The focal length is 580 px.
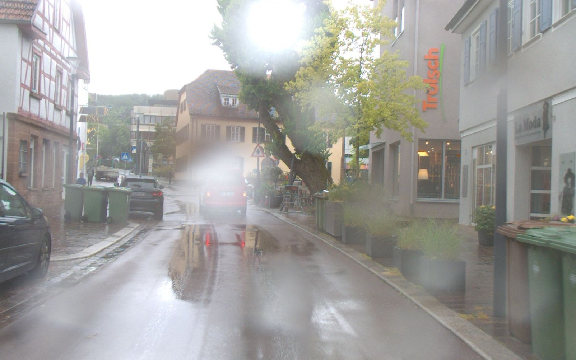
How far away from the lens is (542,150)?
13422mm

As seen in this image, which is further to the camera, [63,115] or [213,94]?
[213,94]

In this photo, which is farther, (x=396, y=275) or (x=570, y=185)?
(x=570, y=185)

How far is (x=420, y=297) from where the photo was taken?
7376 millimetres

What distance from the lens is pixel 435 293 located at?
7716 millimetres

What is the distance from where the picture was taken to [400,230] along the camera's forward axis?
377 inches

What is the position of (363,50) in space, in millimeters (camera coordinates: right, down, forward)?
(2038, -3356, 15774)

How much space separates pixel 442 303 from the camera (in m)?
7.43

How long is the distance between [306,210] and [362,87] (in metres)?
12.0

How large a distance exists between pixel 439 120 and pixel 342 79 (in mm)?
9595

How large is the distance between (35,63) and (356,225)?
42.7 feet

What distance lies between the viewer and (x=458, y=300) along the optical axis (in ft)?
24.8

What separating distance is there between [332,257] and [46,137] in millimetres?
14356

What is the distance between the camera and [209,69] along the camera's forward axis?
217ft

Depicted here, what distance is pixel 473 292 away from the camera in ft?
25.5

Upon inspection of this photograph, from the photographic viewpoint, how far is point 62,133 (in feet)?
76.5

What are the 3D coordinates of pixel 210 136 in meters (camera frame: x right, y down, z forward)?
(-8.14, -4.31, 60.46)

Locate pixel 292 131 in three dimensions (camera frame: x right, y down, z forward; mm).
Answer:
(186, -1910, 23935)

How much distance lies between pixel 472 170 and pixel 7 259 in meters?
14.0

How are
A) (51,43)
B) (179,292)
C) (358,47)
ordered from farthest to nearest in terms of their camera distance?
(51,43)
(358,47)
(179,292)

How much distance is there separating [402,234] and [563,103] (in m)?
4.17

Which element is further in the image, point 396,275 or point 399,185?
point 399,185

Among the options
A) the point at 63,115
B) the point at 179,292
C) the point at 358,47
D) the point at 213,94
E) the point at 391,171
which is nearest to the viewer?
the point at 179,292
